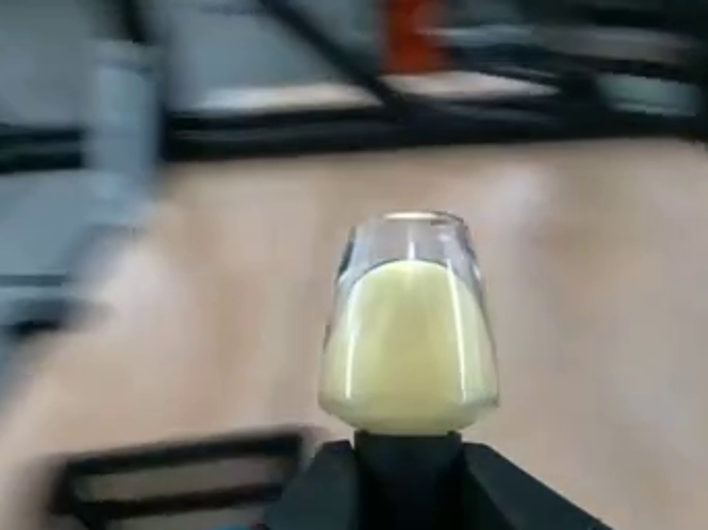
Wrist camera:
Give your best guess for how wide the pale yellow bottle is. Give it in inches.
0.9 inches
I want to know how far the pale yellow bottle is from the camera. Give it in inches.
3.7 inches
